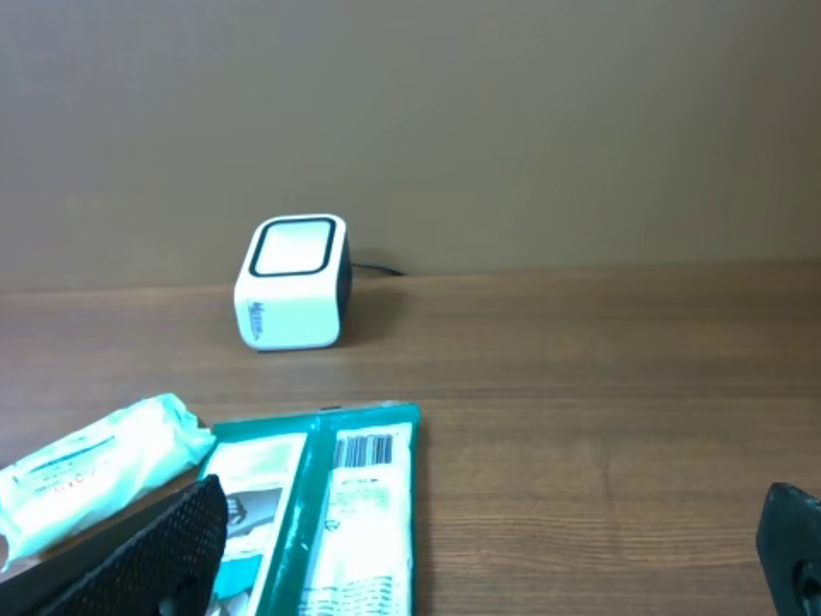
Turned upside down, would this picture show the white scanner on the gripper's left?
no
Between the white scanner and the pale pouch, which has the larger pixel column number, counting from the image's left edge: the pale pouch or the white scanner?
the white scanner
Sweeping a vertical line from the image's left edge toward its right, would it reach the green packet at (x=330, y=524) before the pale pouch?
no
If I crop the image to keep only what lies right of the gripper, will the green packet at (x=330, y=524) still be in the crop?
no
Someone ordered these by distance from the lens, farthest first: the white scanner, then the green packet at (x=330, y=524). Is that wrong or correct?
correct
A rangefinder aimed at the green packet at (x=330, y=524) accidentally measured the white scanner instead. Is the resulting reading for the green packet at (x=330, y=524) too low or too high?
too high
